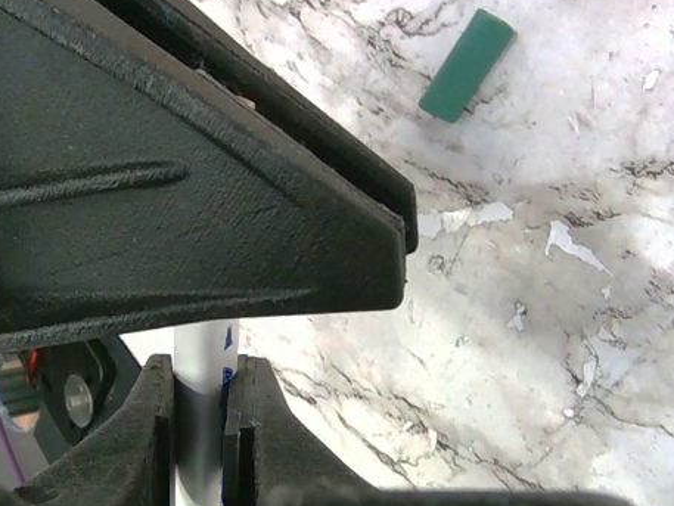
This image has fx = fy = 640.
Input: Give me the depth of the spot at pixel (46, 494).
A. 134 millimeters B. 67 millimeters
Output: B
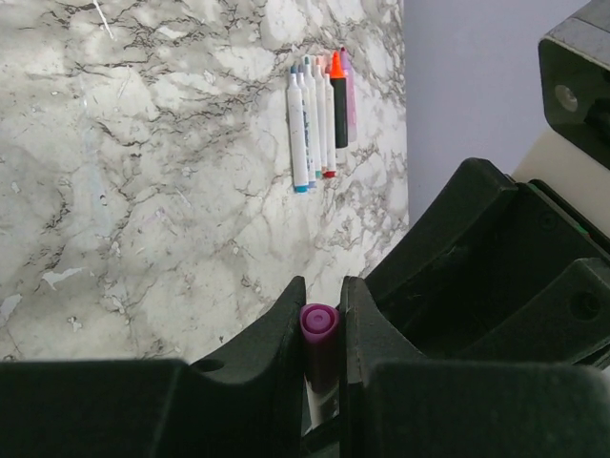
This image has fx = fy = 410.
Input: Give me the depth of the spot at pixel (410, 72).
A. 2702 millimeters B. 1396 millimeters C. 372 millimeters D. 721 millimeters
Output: D
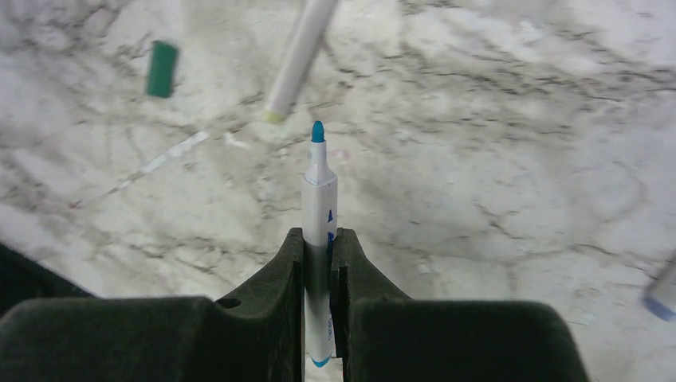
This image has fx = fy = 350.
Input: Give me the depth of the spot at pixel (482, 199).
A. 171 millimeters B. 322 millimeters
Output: A
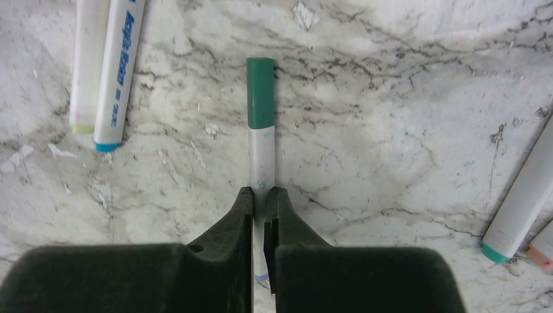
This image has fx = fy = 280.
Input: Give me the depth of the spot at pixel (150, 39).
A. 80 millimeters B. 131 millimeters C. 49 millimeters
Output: B
